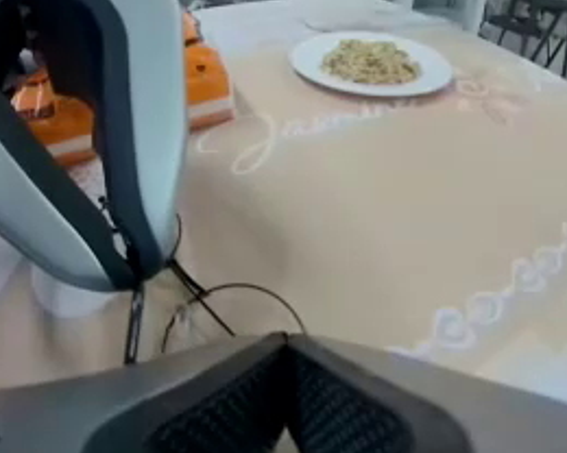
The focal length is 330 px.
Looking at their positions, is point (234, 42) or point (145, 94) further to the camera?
point (234, 42)

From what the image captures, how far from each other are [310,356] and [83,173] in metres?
0.18

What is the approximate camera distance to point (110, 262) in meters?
0.08

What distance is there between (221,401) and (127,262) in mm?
43

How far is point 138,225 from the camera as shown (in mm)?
84

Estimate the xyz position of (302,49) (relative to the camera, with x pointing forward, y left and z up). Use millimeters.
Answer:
(295, -18, 177)

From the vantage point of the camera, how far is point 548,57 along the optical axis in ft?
6.85

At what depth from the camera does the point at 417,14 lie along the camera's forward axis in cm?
42.1

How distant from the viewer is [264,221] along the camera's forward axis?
0.17 metres

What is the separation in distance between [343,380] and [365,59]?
269 mm

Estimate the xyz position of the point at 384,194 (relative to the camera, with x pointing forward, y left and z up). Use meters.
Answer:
(0.176, -0.057, 0.017)

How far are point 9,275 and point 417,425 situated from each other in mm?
191

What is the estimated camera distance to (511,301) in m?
0.13

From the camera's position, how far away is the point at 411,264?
147 millimetres

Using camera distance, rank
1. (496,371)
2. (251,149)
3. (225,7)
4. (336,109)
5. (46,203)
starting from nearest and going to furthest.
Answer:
(46,203) → (496,371) → (251,149) → (336,109) → (225,7)

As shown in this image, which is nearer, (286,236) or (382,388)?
(382,388)

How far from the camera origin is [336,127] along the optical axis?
220 mm

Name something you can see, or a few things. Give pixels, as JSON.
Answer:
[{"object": "glasses", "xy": [225, 308]}]
